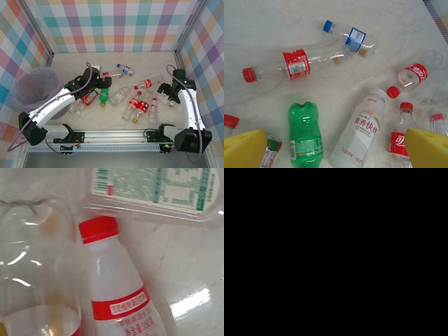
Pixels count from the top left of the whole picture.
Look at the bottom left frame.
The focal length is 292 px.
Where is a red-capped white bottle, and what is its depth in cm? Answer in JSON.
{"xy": [127, 321], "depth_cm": 21.1}
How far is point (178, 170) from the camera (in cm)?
17.4
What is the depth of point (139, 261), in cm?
25.1
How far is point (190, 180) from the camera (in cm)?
17.4
